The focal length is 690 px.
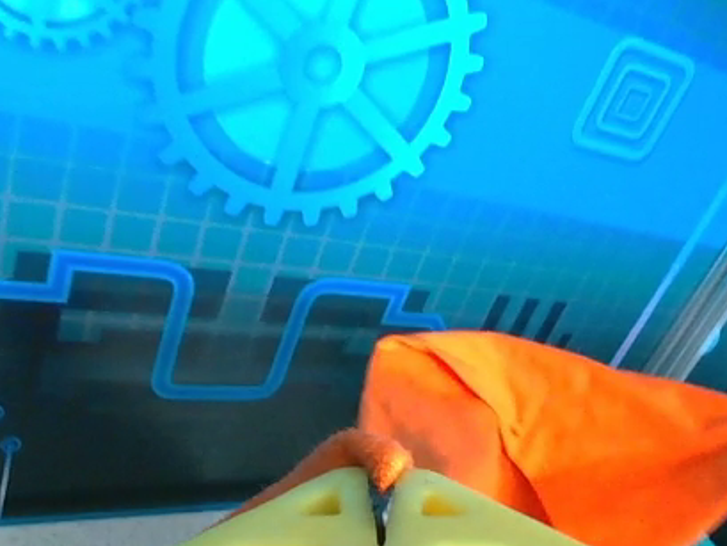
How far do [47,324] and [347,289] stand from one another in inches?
10.61

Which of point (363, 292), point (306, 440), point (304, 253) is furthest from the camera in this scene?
point (306, 440)

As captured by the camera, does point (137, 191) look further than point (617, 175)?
No

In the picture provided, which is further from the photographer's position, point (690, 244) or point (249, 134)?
point (690, 244)

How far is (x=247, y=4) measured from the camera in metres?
0.496

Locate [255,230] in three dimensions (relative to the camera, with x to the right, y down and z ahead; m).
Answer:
(-0.094, -0.037, 0.604)

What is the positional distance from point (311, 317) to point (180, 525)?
0.858ft

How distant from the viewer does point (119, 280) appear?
22.95 inches

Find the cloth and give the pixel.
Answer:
(585,434)

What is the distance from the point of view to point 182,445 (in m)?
0.712

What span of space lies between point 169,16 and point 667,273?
654 millimetres

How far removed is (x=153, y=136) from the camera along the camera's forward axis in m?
0.524

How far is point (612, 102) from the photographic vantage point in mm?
669

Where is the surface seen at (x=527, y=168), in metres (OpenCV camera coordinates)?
(0.161, -0.103, 0.676)

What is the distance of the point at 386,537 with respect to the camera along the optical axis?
0.236 ft

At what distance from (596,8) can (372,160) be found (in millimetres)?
242

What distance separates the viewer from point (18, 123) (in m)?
0.484

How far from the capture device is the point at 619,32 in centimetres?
62.7
